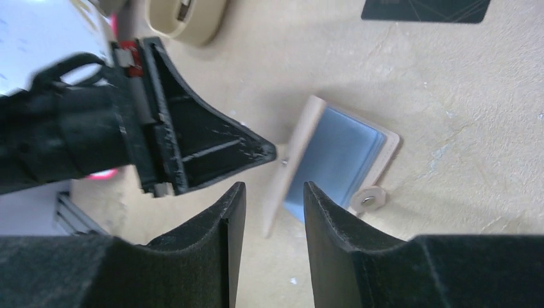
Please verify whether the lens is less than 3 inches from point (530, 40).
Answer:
No.
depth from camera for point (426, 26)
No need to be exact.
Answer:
Approx. 8 inches.
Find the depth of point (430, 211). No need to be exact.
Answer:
Approx. 8 inches.
